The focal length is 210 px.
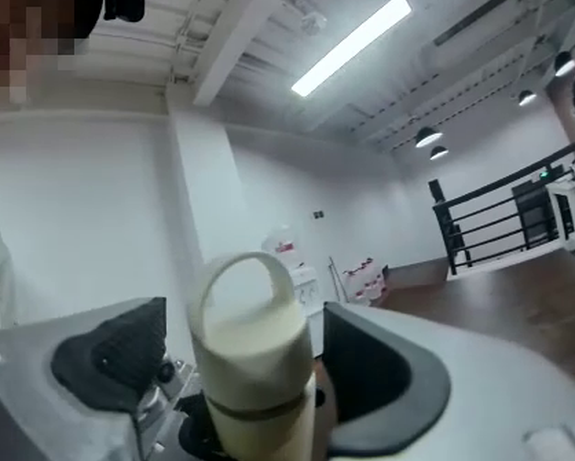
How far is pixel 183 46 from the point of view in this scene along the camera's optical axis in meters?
1.121

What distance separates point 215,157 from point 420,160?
201.23 inches

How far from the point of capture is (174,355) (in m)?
1.268

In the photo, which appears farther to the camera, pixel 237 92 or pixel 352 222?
pixel 352 222

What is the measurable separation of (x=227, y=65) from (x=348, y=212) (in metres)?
2.524

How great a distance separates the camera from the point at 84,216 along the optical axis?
3.230 feet

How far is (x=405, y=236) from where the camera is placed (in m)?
4.445

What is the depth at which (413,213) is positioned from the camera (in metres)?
5.045

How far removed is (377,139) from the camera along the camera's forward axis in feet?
15.120

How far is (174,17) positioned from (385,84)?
2.919 metres

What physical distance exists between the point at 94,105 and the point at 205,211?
1.305m

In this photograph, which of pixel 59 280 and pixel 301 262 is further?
pixel 301 262

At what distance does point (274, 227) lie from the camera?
7.039 ft

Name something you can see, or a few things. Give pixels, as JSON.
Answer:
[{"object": "lid", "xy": [248, 330]}]

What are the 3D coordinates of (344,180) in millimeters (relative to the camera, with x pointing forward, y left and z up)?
(3274, -924, 768)

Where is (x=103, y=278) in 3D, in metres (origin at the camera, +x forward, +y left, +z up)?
(1.035, 1.176, -0.368)

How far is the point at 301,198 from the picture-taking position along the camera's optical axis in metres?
2.527

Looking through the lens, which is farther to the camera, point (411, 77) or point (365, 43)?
point (411, 77)
